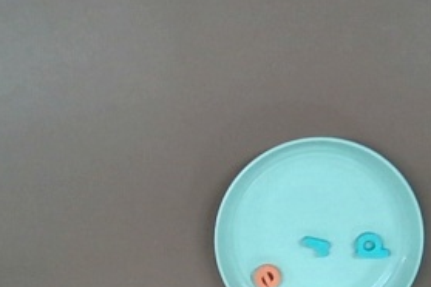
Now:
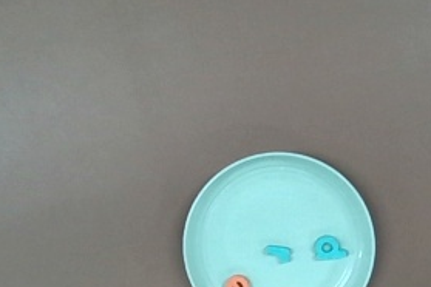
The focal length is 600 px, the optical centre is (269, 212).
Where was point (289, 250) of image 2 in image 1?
[328, 244]
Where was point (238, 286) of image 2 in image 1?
[268, 276]
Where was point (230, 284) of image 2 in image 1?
[260, 274]
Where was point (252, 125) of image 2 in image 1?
[304, 104]
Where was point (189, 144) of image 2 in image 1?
[232, 117]
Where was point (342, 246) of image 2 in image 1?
[385, 245]
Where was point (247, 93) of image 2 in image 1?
[303, 67]
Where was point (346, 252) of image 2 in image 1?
[389, 252]
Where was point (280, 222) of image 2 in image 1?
[322, 213]
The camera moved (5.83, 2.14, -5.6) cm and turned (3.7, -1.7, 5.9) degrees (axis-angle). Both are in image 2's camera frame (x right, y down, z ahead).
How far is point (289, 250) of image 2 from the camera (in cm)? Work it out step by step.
Same point in image 1: (328, 244)
Lens distortion: small
With the camera's turn undone = (328, 244) rotated by (-3.7, 1.7, -5.9) degrees = (351, 276)
Parallax in x = 351 - 289 = 62 px
Pixels from centre = 351 - 269 = 82 px
Depth = (focal length * move right - pixels from centre * move ahead) / parallax = (600 * 5.83 - 82 * (-5.6)) / 62 = (3498 - (-459.2)) / 62 = 3957.2 / 62 = 63.8 cm
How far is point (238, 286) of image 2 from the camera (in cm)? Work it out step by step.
Same point in image 1: (268, 276)
Lens distortion: small
With the camera's turn undone = (268, 276) rotated by (-3.7, 1.7, -5.9) degrees = (295, 314)
Parallax in x = 295 - 238 = 57 px
Pixels from centre = 295 - 269 = 26 px
Depth = (focal length * move right - pixels from centre * move ahead) / parallax = (600 * 5.83 - 26 * (-5.6)) / 57 = (3498 - (-145.6)) / 57 = 3643.6 / 57 = 63.9 cm
